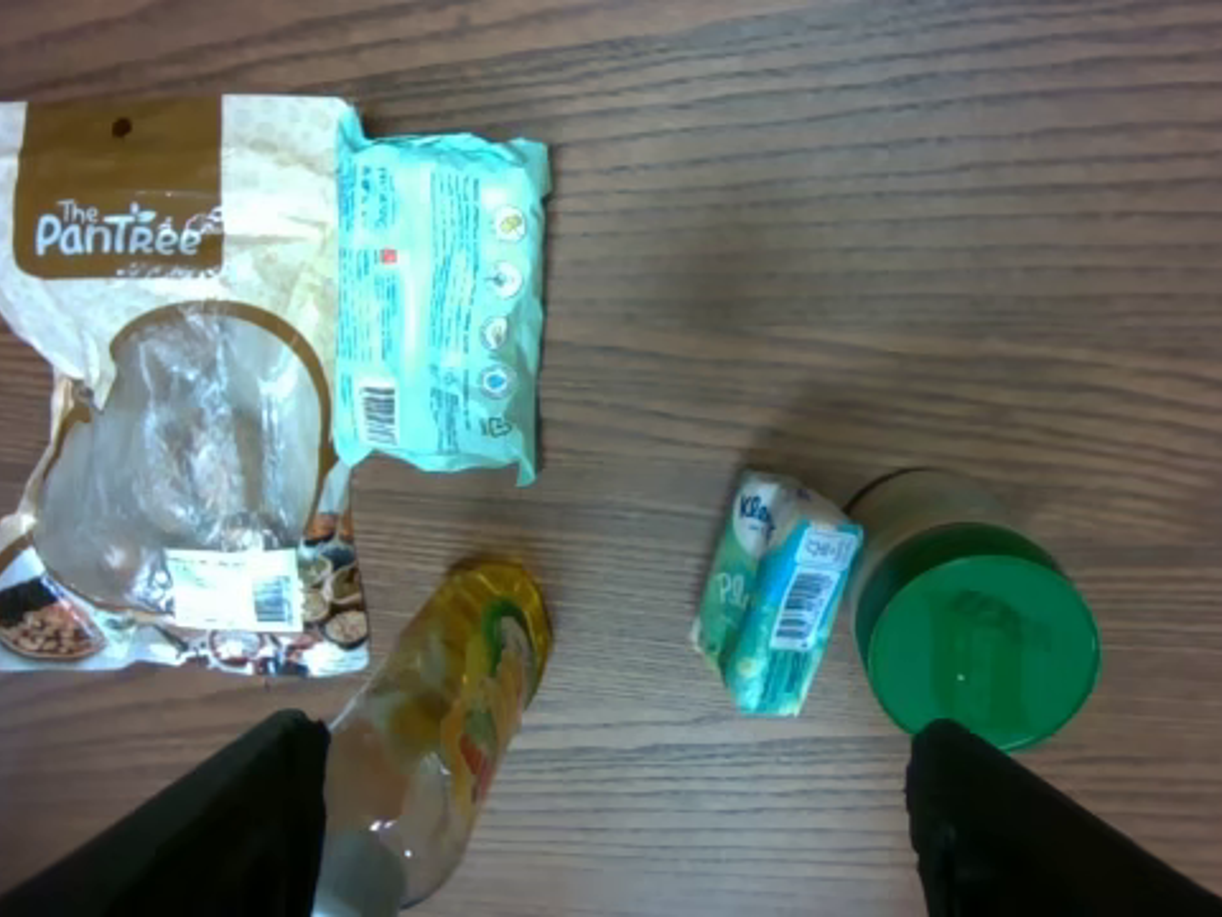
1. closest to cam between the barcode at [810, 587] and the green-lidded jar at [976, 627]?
The green-lidded jar.
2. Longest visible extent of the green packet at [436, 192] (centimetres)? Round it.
It comes to about 12 cm.
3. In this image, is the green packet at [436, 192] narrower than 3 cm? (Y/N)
N.
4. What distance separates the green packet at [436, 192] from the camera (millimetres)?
It's 271 mm away.
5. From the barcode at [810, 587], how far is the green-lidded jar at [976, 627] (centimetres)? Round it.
Looks like 6 cm.
